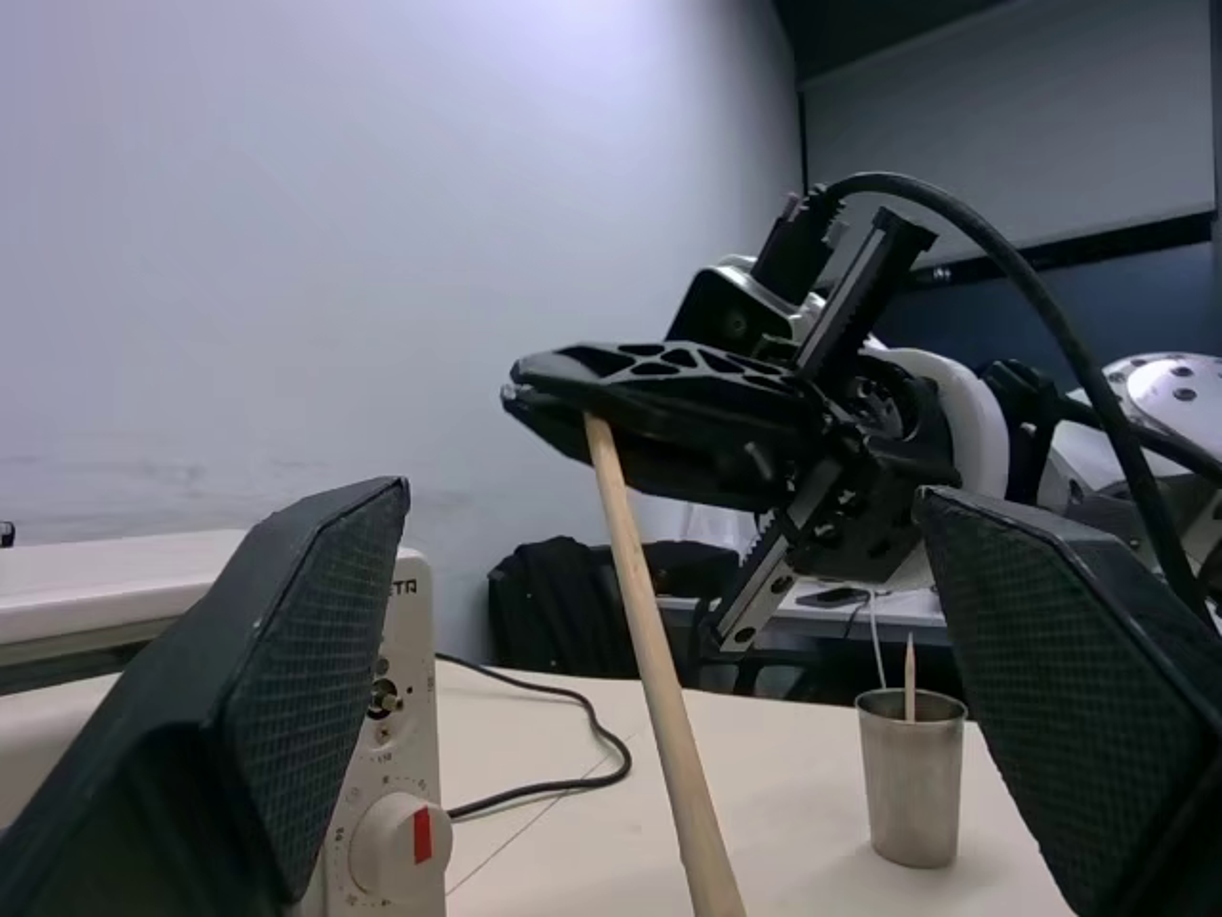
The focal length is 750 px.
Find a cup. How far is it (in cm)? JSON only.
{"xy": [909, 780], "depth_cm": 41.2}
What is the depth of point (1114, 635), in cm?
6.5
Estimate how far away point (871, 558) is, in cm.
19.6
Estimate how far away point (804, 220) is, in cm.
21.7
